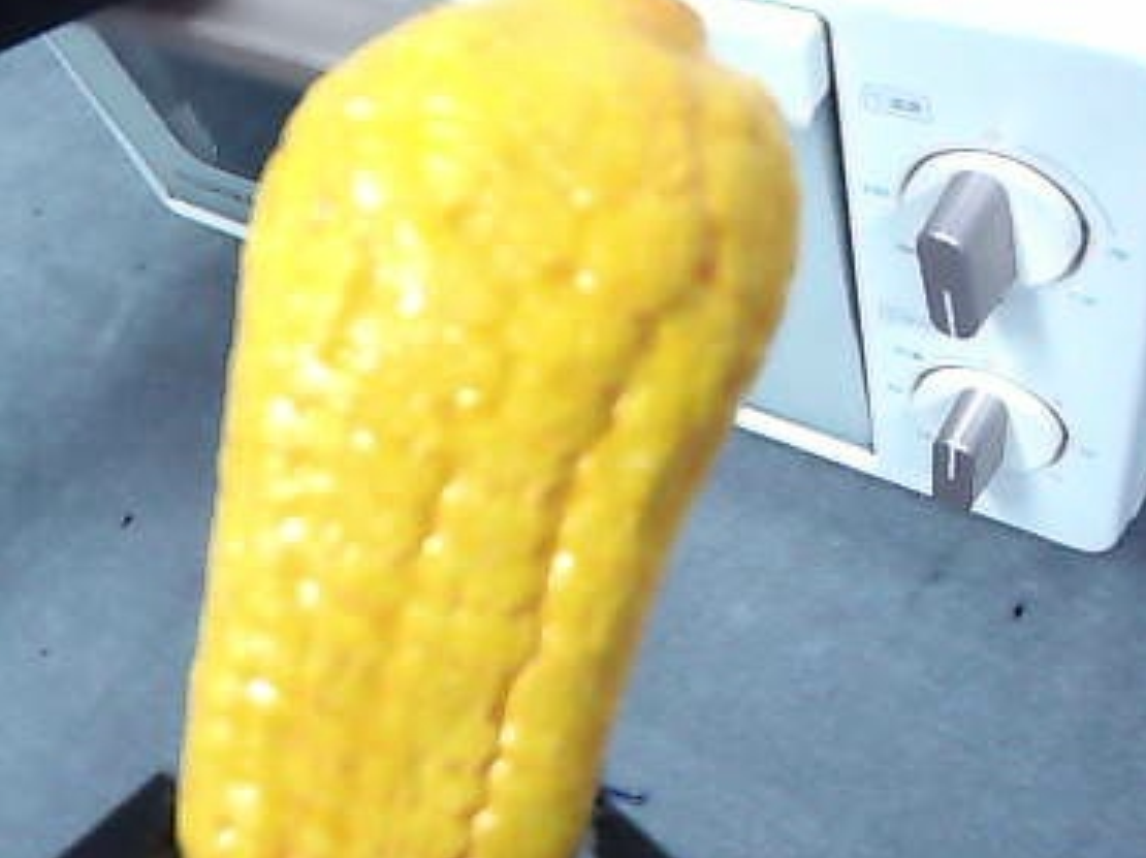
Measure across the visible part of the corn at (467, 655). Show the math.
Actual size ≈ 3.1 cm
Opposite edges: (208, 583), (617, 697)
Size in the image = √((617 − 208)² + (697 − 583)²) = 425 px
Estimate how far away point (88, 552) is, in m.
0.53
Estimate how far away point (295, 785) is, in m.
0.10
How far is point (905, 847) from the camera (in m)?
0.38
